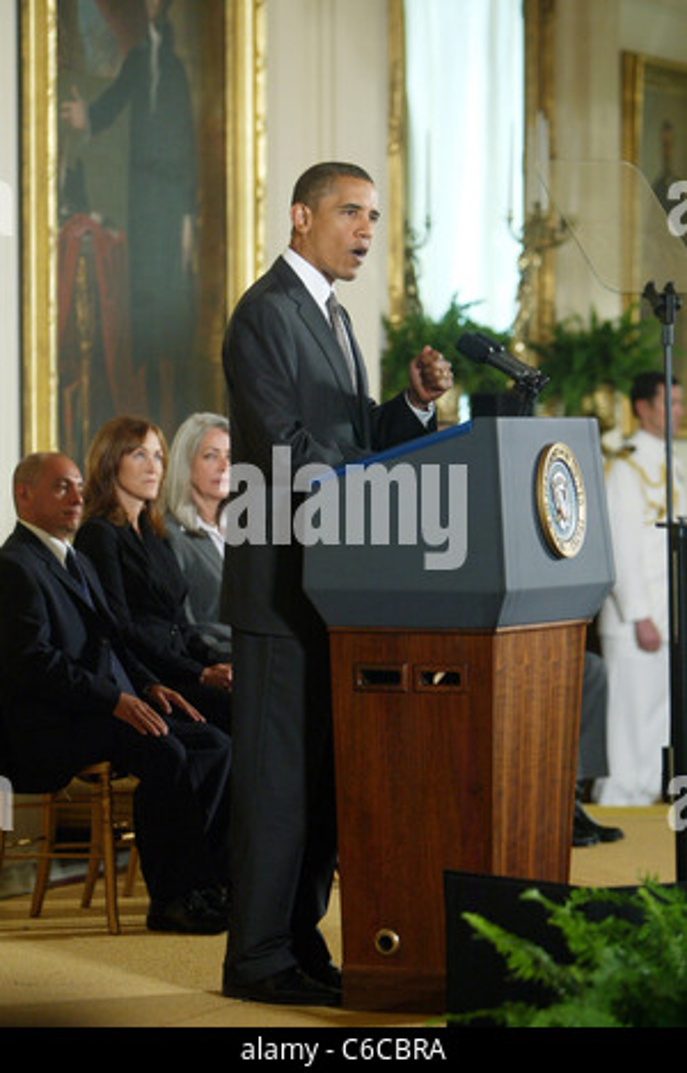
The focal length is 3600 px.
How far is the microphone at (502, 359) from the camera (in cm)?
748.8
